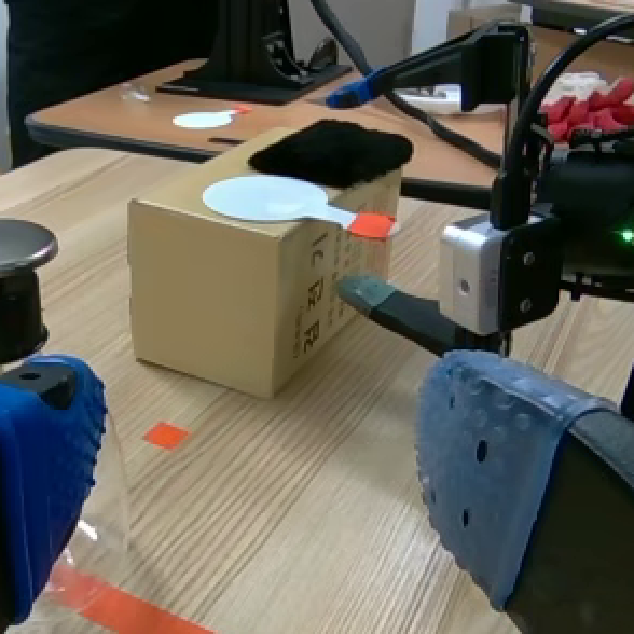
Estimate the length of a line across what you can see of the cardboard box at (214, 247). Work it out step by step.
Actual size ≈ 13.4 cm
Edge pixels: (160, 188), (313, 354)
Size in the image = √((313 - 160)² + (354 - 188)²) = 226 px
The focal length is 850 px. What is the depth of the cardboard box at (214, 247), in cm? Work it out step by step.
Distance from the camera = focal length × actual size / size in the image = 850 × 13.4 / 226 = 50.4 cm
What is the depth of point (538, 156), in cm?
40.6
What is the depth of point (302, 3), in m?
1.937
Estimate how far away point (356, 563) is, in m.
0.373
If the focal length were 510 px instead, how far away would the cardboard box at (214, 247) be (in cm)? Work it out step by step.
Distance from the camera = focal length × actual size / size in the image = 510 × 13.4 / 226 = 30.2 cm
